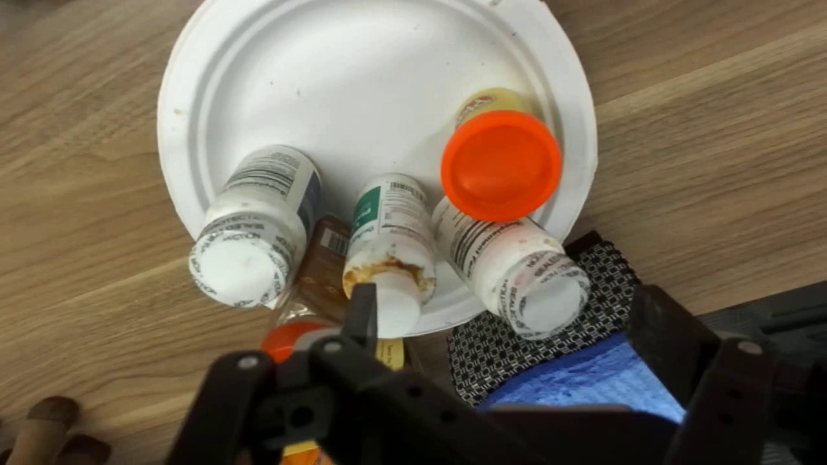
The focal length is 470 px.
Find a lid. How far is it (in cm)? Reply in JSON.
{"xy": [501, 157], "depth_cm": 20.3}
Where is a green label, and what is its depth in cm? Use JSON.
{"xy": [366, 214], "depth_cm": 22.8}
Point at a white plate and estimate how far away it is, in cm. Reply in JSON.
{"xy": [337, 78], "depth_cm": 23.4}
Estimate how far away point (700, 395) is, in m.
0.091
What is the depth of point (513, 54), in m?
0.220
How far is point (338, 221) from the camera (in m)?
0.268
